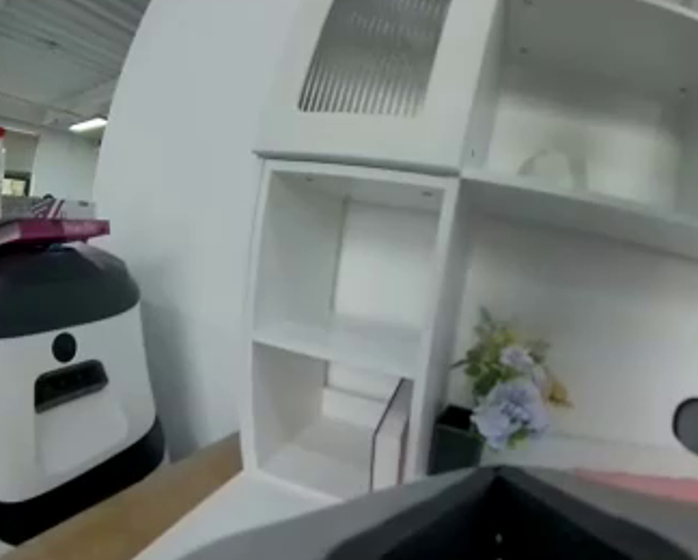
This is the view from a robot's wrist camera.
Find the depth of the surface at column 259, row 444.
approx. 53.6cm

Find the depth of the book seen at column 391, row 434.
approx. 37.9cm

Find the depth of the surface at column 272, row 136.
approx. 46.4cm

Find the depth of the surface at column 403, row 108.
approx. 38.4cm

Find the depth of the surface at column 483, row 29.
approx. 33.3cm

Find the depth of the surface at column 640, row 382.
approx. 43.8cm

